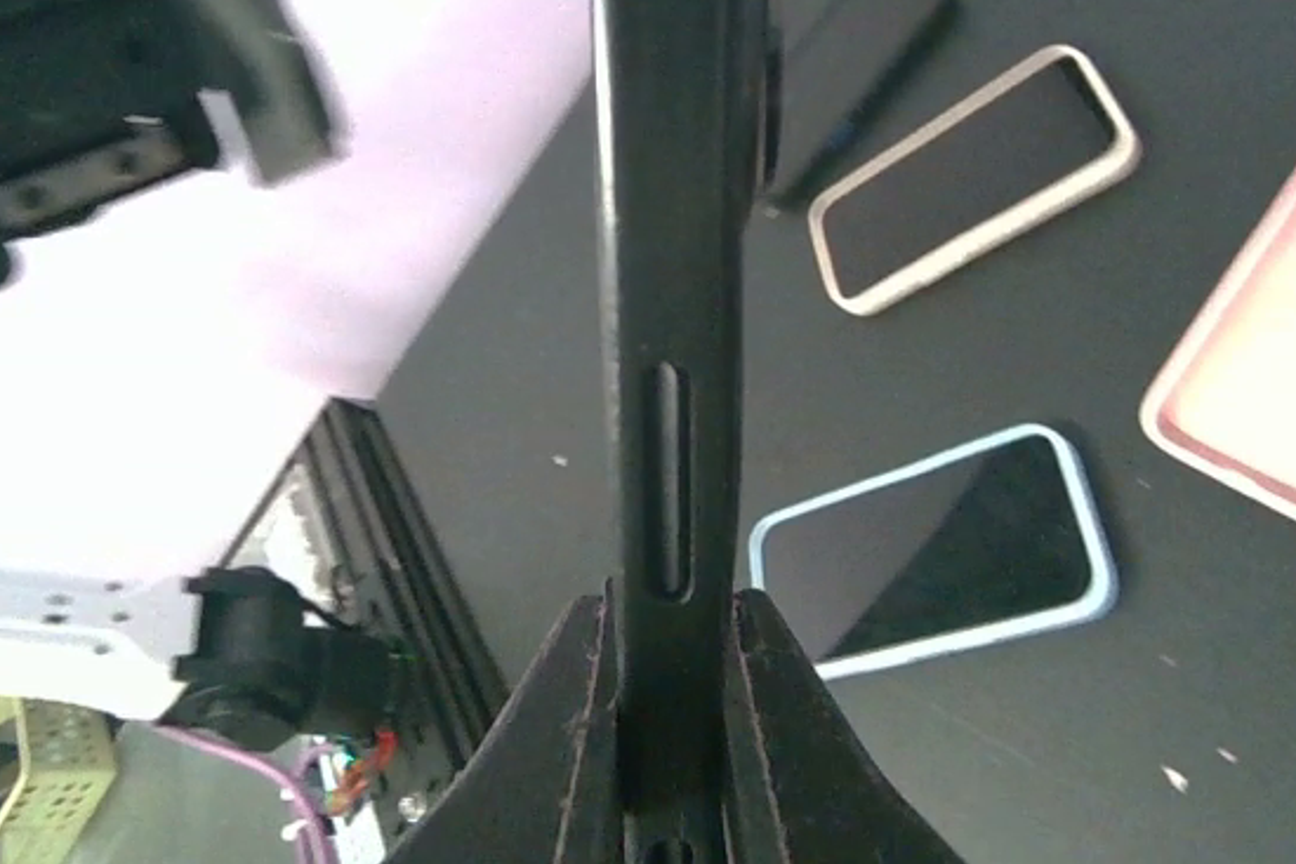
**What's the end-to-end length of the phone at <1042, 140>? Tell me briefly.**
Somewhere around 0.155 m.

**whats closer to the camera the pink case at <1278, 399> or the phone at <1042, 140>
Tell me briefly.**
It's the pink case.

